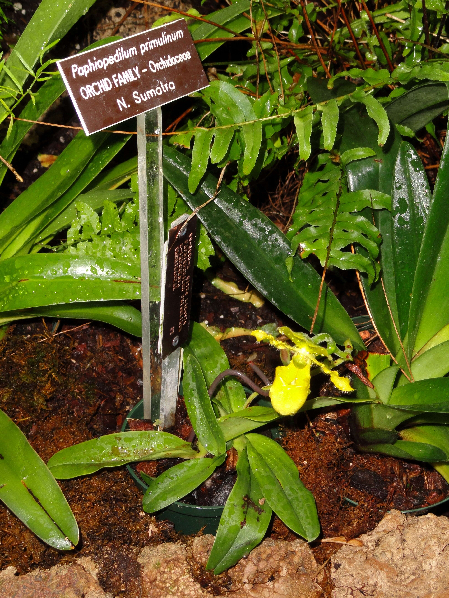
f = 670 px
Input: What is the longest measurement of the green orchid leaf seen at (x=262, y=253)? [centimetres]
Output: Approximately 24.4 cm.
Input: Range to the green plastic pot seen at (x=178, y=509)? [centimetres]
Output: Approximately 55.8 cm.
